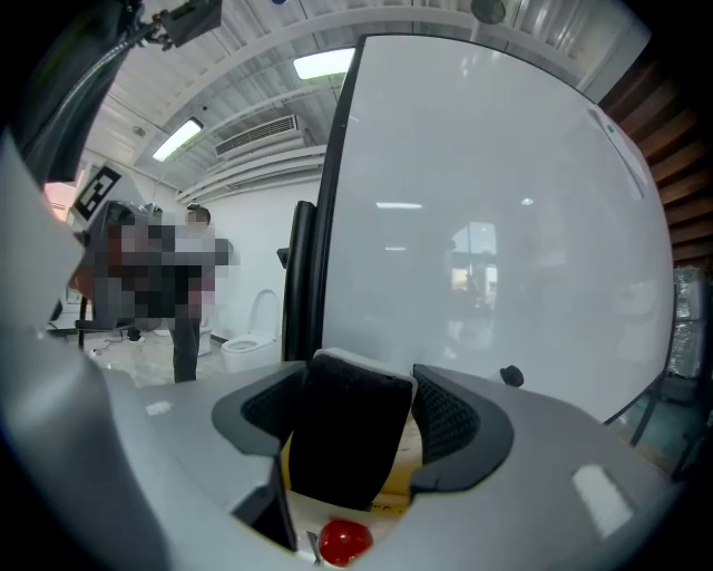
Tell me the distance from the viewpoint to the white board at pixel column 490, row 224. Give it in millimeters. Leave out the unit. 138
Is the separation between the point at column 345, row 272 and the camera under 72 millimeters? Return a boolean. false
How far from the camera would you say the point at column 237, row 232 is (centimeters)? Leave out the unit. 250.5
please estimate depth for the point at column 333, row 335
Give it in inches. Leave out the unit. 6.2
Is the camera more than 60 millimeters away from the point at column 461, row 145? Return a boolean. true
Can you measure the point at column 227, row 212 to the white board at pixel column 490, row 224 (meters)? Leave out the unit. 3.852
